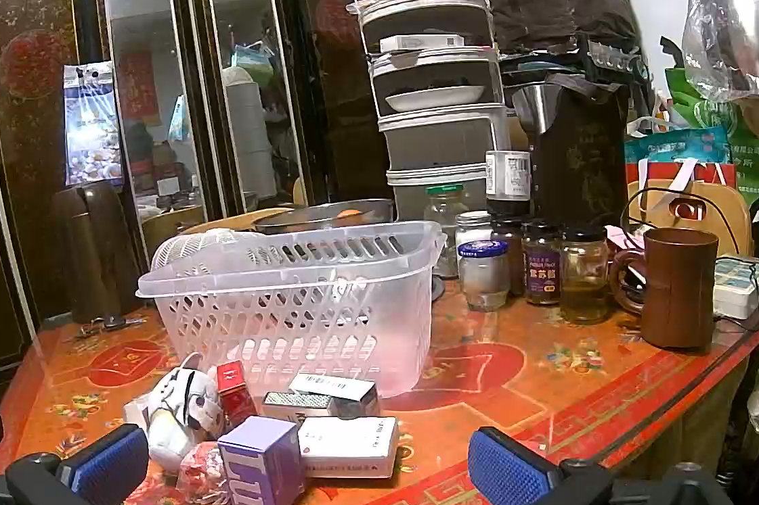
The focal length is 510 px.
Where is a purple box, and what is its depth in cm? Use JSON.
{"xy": [261, 451], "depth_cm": 29.3}
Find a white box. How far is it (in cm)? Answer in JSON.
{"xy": [336, 449], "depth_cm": 33.2}
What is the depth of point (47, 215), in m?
1.244
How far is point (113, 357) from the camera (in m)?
0.680
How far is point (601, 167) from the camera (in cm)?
61.8
